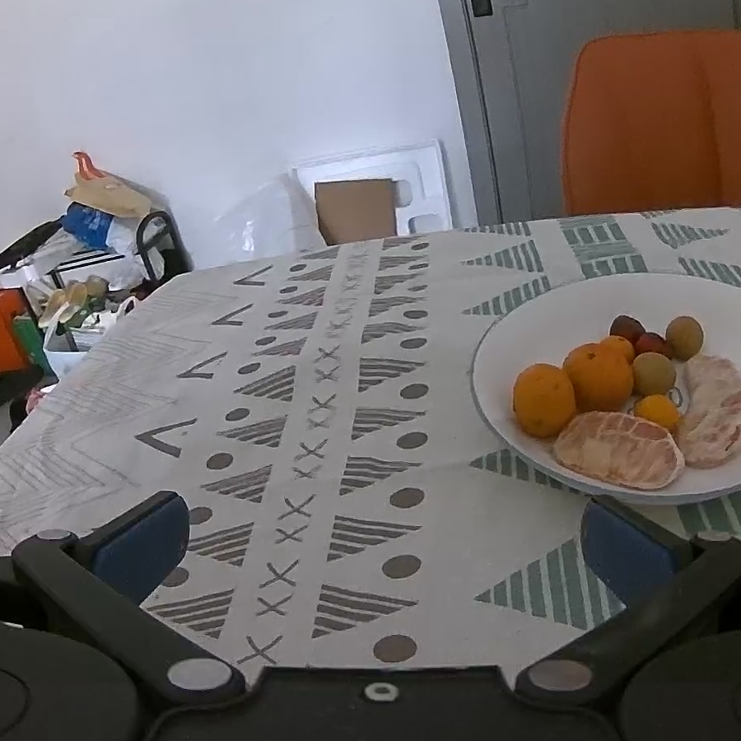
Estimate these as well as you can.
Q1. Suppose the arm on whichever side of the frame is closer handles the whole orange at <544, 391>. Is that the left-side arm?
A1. no

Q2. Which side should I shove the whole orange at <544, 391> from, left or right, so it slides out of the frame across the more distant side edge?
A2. right

